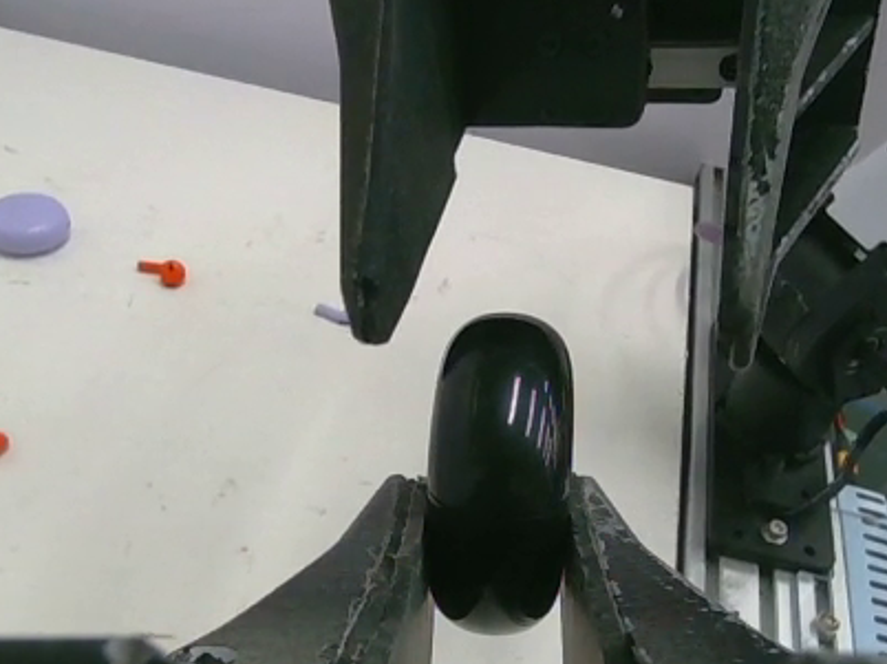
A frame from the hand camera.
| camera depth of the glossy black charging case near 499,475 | 0.116m. |
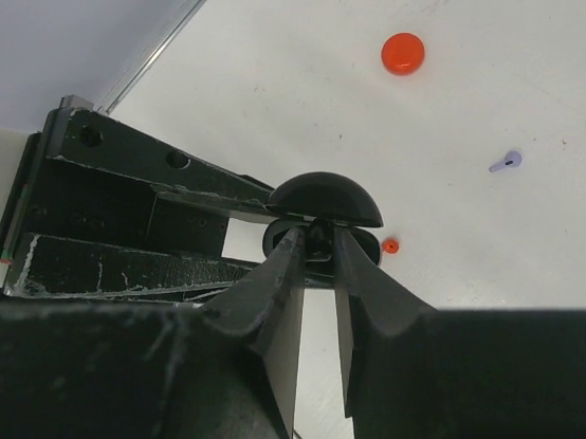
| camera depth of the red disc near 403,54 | 0.468m. |
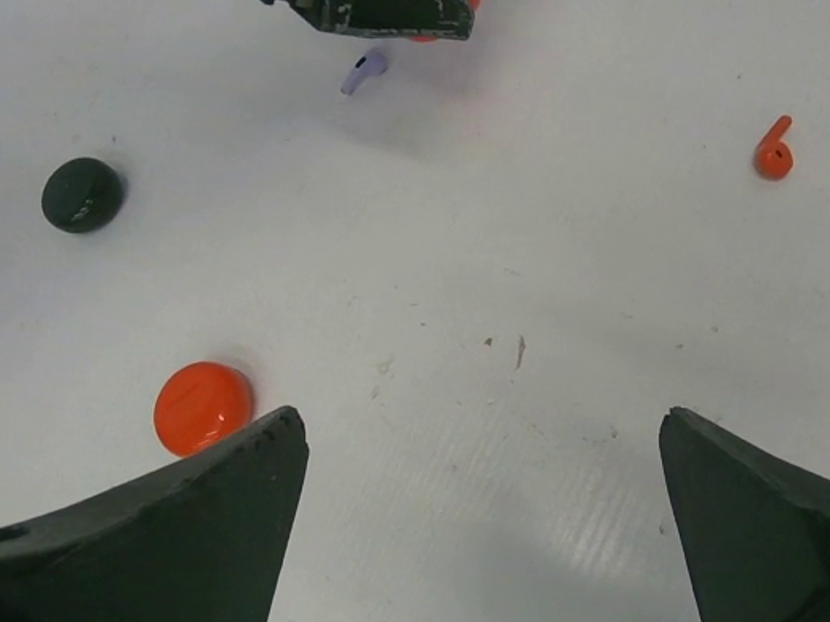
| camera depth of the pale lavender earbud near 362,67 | 0.356m. |
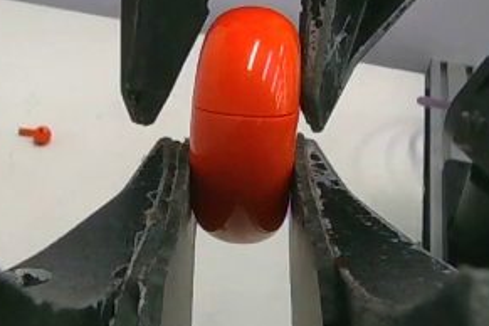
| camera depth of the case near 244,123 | 0.117m. |
